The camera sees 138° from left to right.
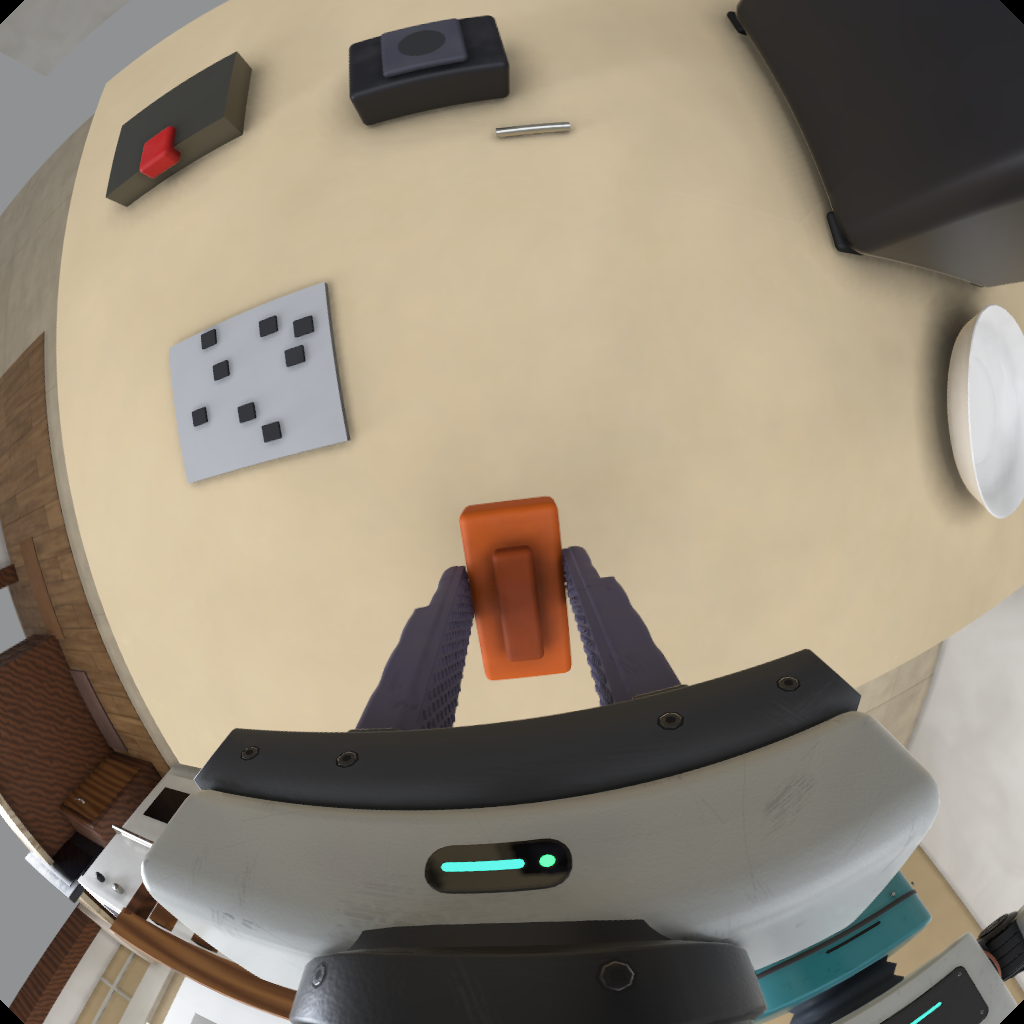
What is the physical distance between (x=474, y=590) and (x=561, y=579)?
4.1 cm

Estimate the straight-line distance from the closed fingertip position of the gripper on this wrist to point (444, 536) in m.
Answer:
0.108

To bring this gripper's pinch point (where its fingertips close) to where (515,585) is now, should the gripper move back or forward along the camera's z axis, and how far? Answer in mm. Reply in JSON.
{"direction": "back", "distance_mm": 22}

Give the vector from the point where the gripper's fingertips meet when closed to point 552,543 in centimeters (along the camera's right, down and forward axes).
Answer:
(1.6, -1.9, -1.5)

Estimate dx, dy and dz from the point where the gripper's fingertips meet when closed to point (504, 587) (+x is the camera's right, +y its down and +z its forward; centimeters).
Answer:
(-0.6, 0.0, -2.1)

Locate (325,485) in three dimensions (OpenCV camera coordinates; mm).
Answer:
(-137, -19, 292)

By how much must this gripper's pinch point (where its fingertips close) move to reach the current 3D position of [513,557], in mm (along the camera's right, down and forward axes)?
(-2, -13, -24)

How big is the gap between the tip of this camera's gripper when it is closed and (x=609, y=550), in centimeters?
11.7

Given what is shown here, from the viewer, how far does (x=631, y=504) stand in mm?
294

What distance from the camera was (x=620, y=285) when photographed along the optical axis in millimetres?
262

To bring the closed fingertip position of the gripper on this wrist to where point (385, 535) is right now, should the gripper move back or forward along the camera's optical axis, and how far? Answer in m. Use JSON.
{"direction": "forward", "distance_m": 0.094}

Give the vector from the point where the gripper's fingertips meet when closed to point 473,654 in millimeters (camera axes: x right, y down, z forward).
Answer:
(-33, 78, 114)

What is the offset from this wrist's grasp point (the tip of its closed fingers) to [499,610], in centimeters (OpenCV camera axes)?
(-0.8, 1.4, -0.8)

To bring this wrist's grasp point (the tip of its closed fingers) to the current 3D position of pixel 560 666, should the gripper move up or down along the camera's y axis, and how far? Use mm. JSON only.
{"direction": "down", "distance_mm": 45}

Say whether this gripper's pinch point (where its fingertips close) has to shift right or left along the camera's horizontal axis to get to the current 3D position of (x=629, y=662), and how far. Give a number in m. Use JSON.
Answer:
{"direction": "right", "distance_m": 0.027}

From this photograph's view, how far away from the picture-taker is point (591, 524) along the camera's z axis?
29.7 centimetres

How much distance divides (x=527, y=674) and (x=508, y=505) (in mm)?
87

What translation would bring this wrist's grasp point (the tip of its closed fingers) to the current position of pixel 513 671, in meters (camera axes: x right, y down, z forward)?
(-0.002, 0.047, -0.001)

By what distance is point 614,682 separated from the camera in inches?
3.73

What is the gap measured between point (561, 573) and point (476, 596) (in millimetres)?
41
